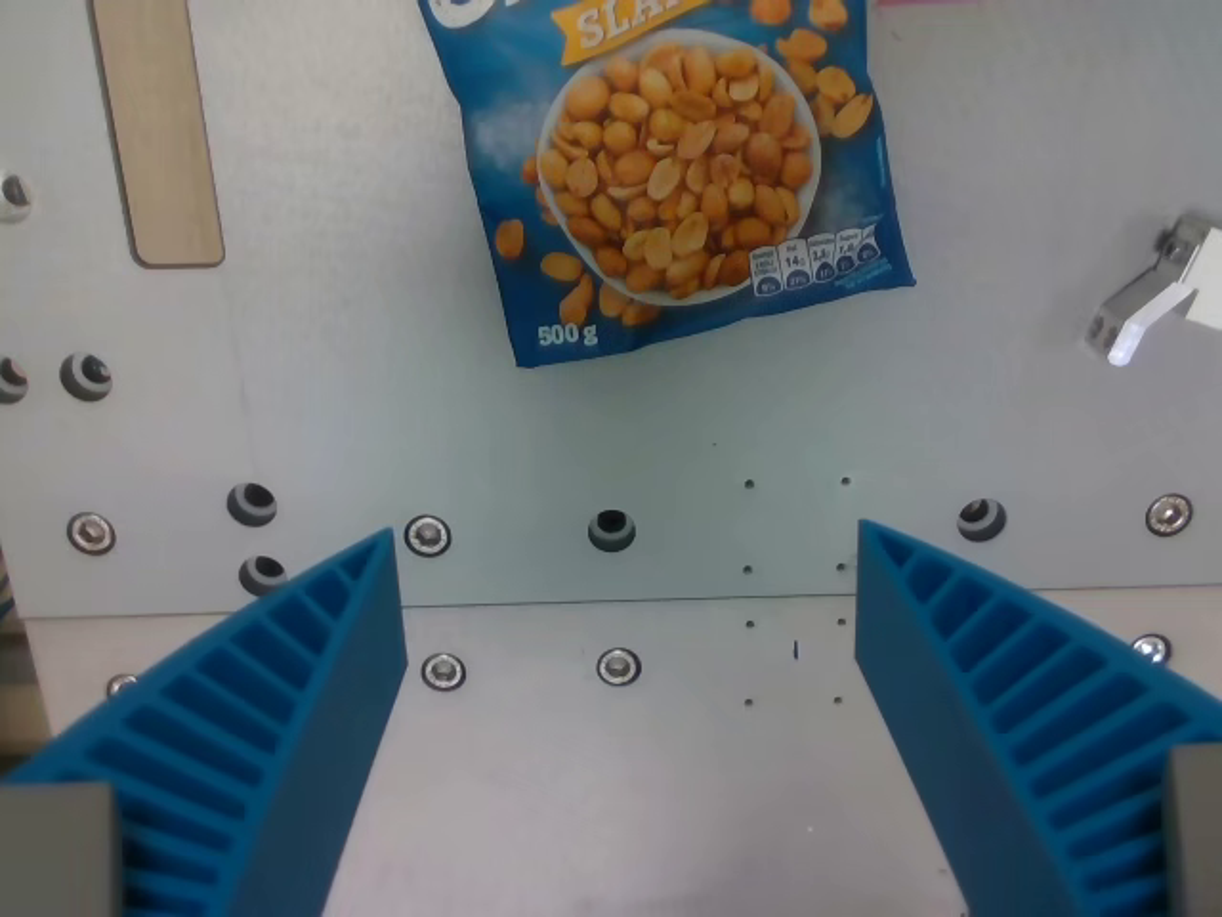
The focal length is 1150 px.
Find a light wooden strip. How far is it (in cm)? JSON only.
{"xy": [157, 125], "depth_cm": 38.0}
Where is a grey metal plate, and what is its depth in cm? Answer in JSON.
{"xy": [382, 383], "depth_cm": 41.3}
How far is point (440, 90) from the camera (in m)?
0.375
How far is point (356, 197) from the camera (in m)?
0.388
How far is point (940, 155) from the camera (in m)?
0.385
